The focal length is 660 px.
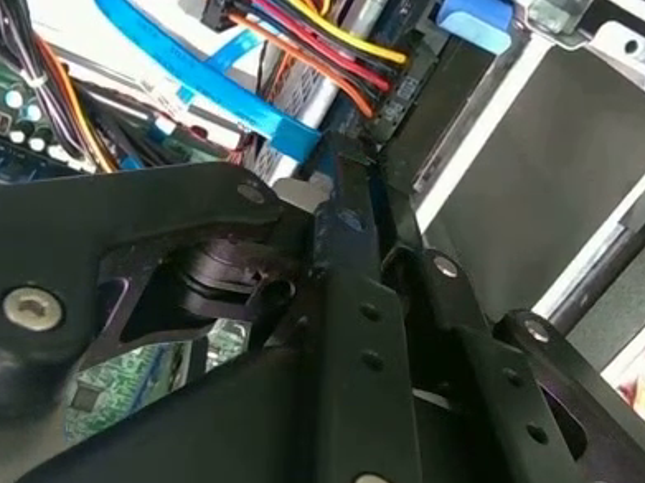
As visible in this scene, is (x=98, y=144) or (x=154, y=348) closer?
(x=98, y=144)

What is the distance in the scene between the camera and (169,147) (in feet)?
0.879

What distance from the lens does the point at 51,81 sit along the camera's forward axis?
0.237 meters

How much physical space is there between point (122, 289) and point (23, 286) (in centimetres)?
2.3

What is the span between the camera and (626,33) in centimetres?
15.0

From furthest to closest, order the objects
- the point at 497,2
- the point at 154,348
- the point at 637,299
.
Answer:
the point at 154,348
the point at 637,299
the point at 497,2

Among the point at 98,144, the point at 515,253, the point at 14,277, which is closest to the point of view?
the point at 14,277

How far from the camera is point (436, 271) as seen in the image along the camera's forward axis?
0.402ft

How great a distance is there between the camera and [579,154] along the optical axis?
21.6 centimetres

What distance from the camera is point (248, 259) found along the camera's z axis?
11.0cm

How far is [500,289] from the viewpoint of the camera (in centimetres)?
23.2

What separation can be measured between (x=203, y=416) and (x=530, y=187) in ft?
0.641

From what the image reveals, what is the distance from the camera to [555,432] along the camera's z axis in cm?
8.5

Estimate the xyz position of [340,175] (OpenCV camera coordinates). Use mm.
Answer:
(4, -14, 134)

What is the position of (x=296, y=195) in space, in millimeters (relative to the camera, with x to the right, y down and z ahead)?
(-5, -9, 125)

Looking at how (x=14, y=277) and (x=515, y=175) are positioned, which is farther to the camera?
(x=515, y=175)

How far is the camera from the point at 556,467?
7.9 centimetres

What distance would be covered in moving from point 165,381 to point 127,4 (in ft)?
0.737

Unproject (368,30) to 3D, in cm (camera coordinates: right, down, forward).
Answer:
(1.1, -5.1, 15.8)

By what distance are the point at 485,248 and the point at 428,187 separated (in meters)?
0.092

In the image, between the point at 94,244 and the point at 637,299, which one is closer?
the point at 94,244

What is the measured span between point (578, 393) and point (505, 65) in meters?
0.085
